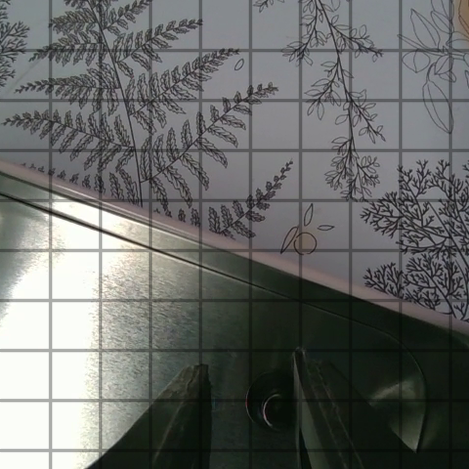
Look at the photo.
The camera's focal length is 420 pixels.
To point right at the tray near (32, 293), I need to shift 69 millimeters left and 3 millimeters up.
